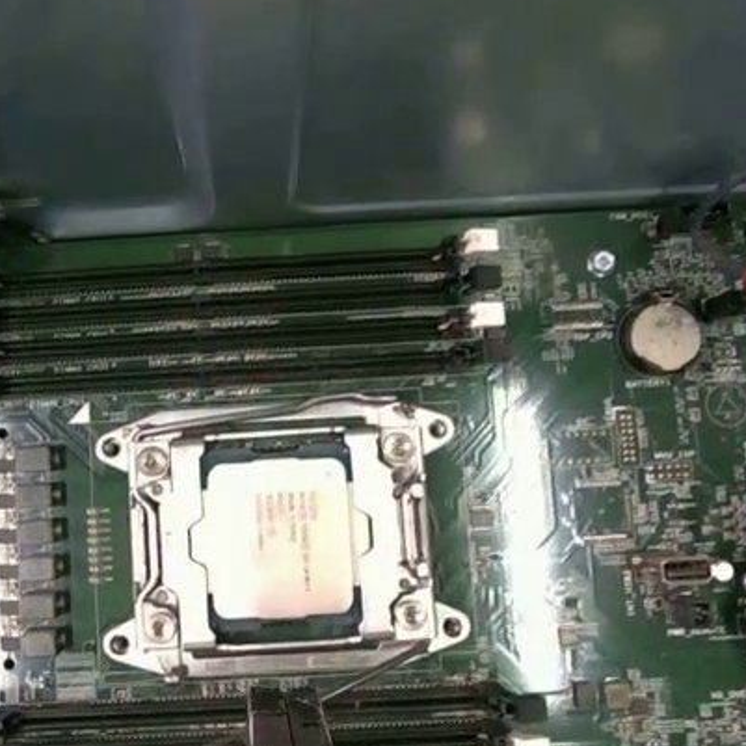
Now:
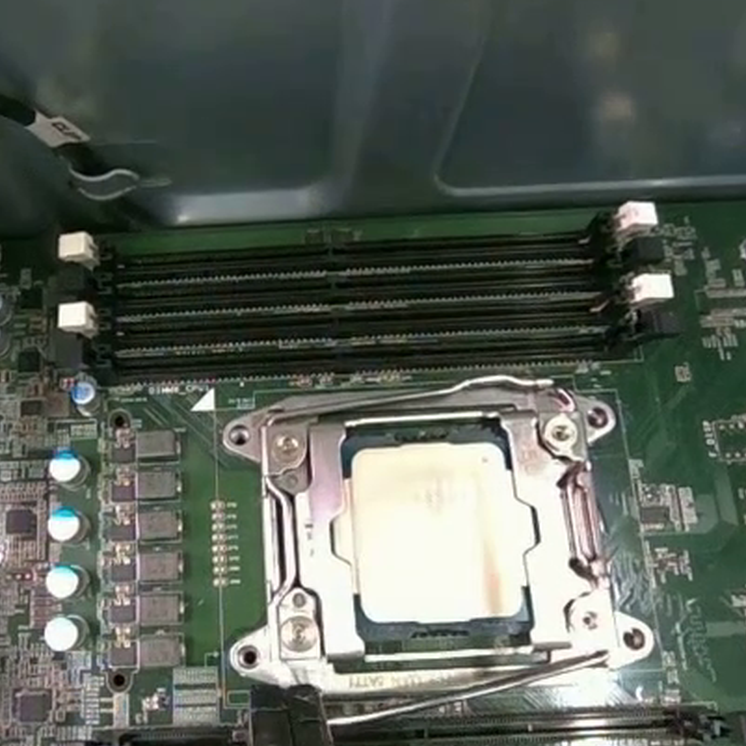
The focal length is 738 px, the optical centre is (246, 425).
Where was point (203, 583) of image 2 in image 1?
[81, 580]
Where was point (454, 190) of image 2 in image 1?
[315, 208]
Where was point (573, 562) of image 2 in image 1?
[403, 564]
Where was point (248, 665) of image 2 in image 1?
[119, 651]
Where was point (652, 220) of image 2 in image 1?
[492, 246]
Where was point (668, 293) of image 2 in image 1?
[502, 317]
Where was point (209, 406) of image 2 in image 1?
[85, 419]
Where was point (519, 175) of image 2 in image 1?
[375, 196]
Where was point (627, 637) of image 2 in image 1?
[447, 625]
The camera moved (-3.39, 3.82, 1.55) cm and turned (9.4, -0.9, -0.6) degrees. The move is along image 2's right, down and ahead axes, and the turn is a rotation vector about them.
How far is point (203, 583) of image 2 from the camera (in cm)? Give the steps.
Same point in image 1: (81, 580)
Lens distortion: small
With the camera's turn undone = (81, 580) rotated by (-9.4, 0.9, 0.6) degrees = (83, 710)
Disparity in y = 710 - 583 = 127 px
Pixels from centre = 710 - 425 = 285 px
Depth = (focal length * move down - pixels from centre * move ahead) / disparity = (738 * 3.82 - 285 * 1.55) / 127 = (2819.16 - 441.75) / 127 = 2377.41 / 127 = 18.7 cm
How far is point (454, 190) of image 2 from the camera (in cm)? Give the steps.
Same point in image 1: (315, 208)
Lens distortion: small
With the camera's turn undone = (315, 208) rotated by (-9.4, 0.9, 0.6) degrees = (326, 335)
Disparity in y = 335 - 190 = 145 px
Pixels from centre = 335 - 425 = -90 px
Depth = (focal length * move down - pixels from centre * move ahead) / disparity = (738 * 3.82 - (-90) * 1.55) / 145 = (2819.16 - (-139.5)) / 145 = 2958.66 / 145 = 20.4 cm
